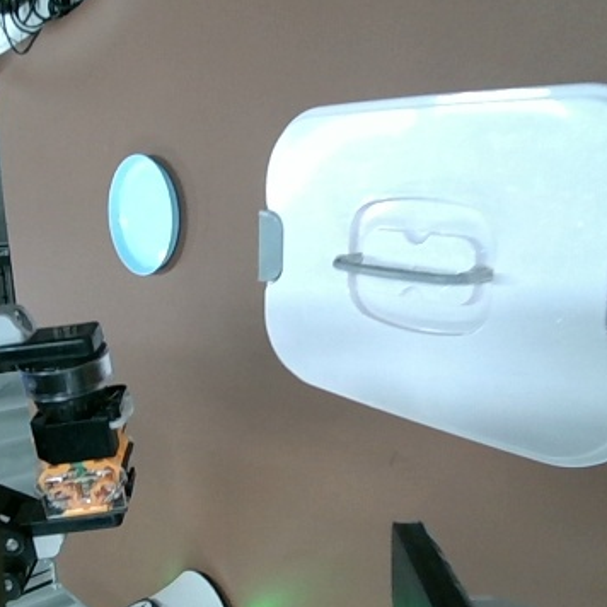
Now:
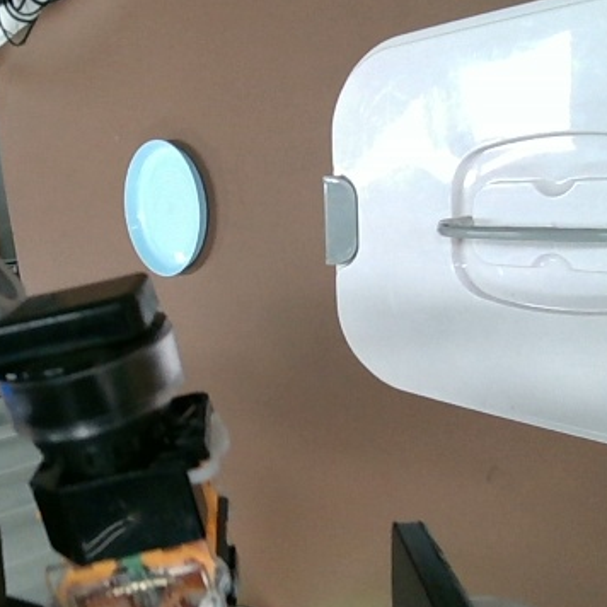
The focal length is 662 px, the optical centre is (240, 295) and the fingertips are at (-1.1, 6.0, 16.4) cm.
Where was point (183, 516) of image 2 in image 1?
[105, 443]
